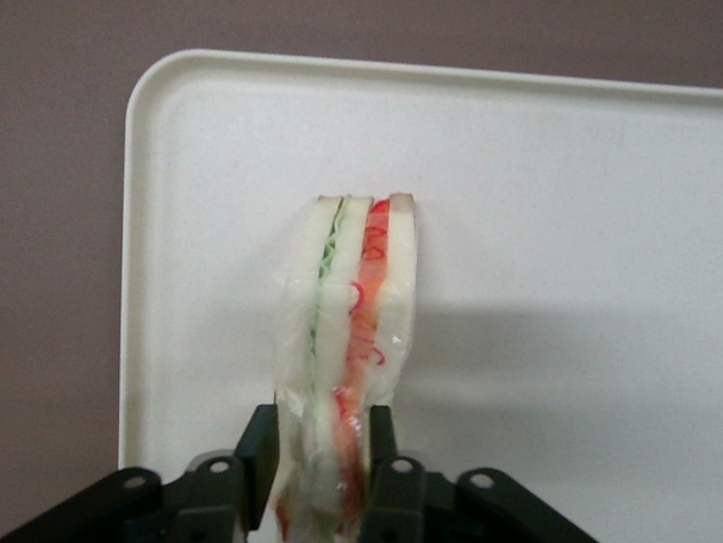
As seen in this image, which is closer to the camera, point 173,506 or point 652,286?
point 173,506

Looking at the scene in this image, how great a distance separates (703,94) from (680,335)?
11.4cm

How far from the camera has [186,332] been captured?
0.738ft

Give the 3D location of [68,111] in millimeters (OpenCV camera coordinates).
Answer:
(-140, -77, 221)

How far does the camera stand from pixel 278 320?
0.17 m

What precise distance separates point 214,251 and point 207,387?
6.7cm

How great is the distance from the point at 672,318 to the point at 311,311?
7.23 inches

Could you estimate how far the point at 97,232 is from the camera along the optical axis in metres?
0.23

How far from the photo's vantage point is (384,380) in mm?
155

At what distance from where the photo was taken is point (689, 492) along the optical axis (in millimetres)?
233

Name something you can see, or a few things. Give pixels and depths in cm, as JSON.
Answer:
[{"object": "sandwich", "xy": [350, 304], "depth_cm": 15.7}, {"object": "tray", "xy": [571, 228], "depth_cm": 22.3}]

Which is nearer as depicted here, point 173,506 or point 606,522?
point 173,506

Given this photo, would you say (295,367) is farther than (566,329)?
No

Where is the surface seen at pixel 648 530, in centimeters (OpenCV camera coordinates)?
(14.7, 13.3, 23.4)

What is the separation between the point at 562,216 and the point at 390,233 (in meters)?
0.10

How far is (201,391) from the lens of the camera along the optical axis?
0.745 ft

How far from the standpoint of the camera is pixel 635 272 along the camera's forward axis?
8.84 inches

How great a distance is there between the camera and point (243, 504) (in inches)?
4.33
